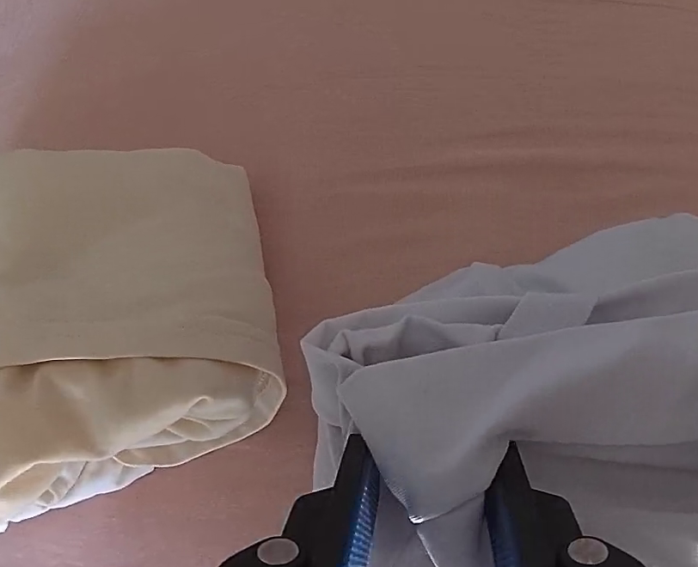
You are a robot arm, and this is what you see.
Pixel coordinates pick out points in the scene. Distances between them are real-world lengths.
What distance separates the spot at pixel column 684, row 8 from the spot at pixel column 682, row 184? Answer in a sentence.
The actual distance between the spot at pixel column 684, row 8 and the spot at pixel column 682, row 184 is close to 16.3 cm.
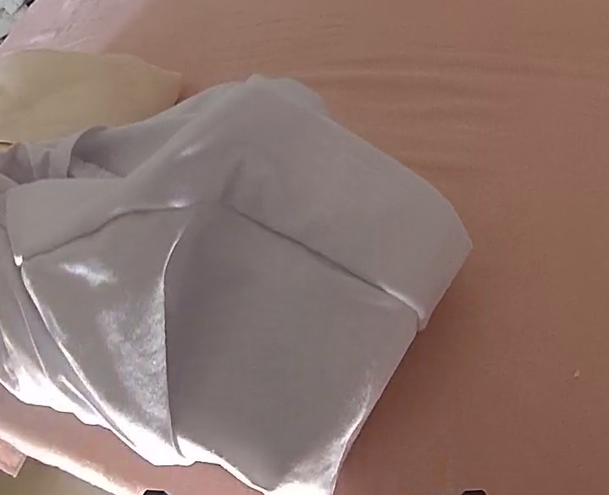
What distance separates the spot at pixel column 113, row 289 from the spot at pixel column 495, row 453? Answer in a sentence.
The actual distance between the spot at pixel column 113, row 289 and the spot at pixel column 495, row 453 is close to 12.7 cm.
